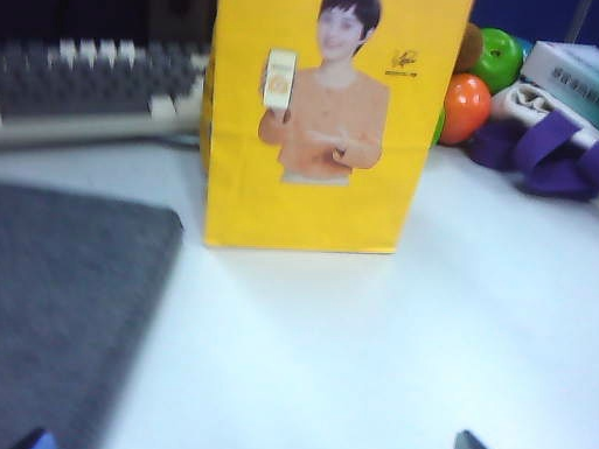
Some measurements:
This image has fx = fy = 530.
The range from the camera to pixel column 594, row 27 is 863 millimeters.
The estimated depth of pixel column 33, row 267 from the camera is 309 millimeters.
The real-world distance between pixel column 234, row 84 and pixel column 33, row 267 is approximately 159 millimeters.
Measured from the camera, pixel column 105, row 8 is 556 millimeters away.
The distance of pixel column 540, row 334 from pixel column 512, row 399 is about 70 millimeters.
